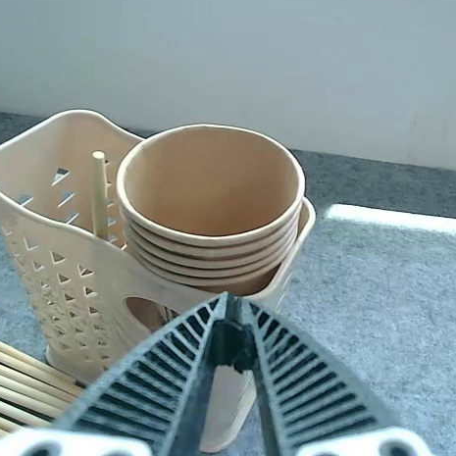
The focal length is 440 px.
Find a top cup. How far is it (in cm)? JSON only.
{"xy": [204, 185], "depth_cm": 21.5}
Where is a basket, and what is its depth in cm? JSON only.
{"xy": [97, 301], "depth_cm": 21.1}
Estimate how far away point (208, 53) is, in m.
0.461
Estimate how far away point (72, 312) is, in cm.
23.5
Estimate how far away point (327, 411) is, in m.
0.085
